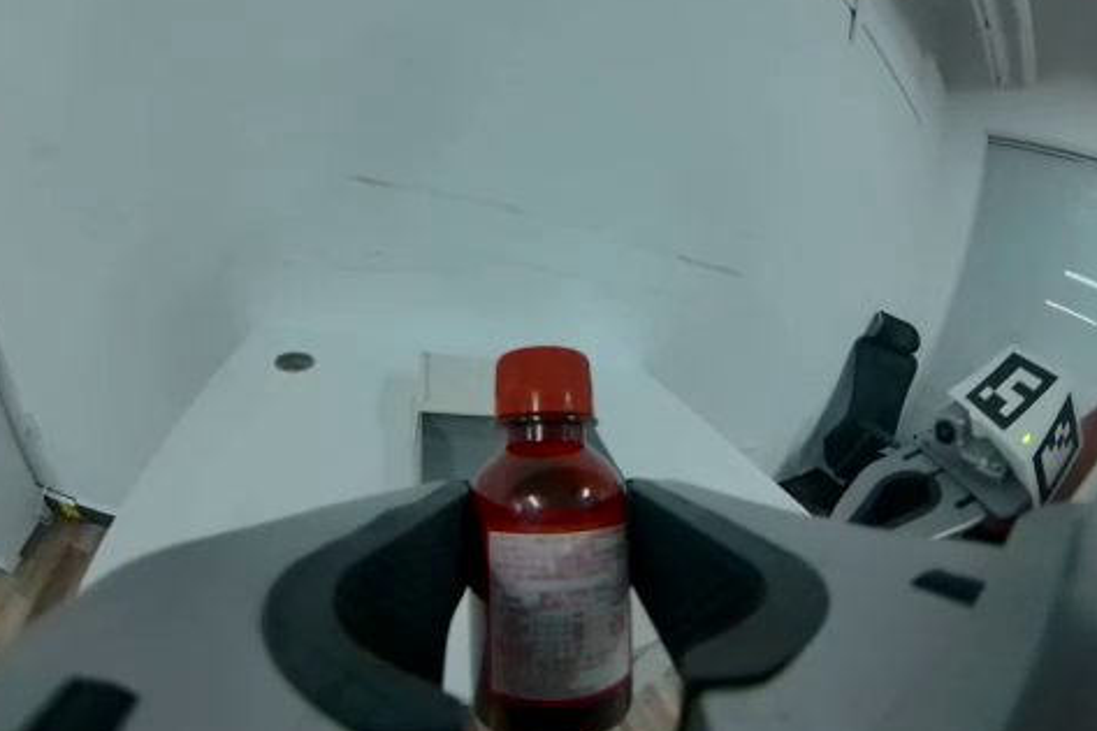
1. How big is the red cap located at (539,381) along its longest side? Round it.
The longest visible dimension of the red cap located at (539,381) is 3 cm.
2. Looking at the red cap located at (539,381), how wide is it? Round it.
The red cap located at (539,381) has a width of 2 cm.
